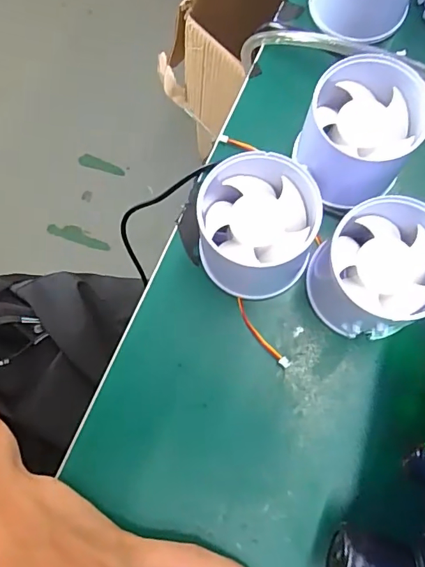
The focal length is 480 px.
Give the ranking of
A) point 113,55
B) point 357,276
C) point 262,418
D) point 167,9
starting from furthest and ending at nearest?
point 113,55, point 167,9, point 262,418, point 357,276

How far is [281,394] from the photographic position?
22.9 cm

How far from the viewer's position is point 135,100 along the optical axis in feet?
5.62

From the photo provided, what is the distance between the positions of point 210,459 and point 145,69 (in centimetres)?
163.1

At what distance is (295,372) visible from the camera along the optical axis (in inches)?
9.13

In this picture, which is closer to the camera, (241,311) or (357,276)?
(357,276)

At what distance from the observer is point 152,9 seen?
146.9cm

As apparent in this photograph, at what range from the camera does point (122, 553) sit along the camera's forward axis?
0.20m

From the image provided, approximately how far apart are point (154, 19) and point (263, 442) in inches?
61.42

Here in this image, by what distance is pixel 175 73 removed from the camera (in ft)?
2.73

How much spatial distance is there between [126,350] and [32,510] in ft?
0.26

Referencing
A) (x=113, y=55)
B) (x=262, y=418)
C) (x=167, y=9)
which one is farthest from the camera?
(x=113, y=55)

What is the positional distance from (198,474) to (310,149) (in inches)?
6.36

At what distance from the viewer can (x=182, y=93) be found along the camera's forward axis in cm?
79.8

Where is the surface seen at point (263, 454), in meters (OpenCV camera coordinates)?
(0.024, 0.080, 0.224)

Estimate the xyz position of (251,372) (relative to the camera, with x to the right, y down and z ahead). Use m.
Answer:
(0.019, 0.043, 0.234)

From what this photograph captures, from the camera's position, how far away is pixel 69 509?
0.687ft

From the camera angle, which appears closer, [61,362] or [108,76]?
[61,362]

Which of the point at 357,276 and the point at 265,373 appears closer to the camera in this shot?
the point at 357,276

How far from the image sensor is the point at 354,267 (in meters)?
0.20

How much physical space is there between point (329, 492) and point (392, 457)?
0.107 ft

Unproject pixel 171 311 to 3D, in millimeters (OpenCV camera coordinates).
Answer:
(-21, 14, 244)

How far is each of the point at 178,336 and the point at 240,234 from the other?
65mm
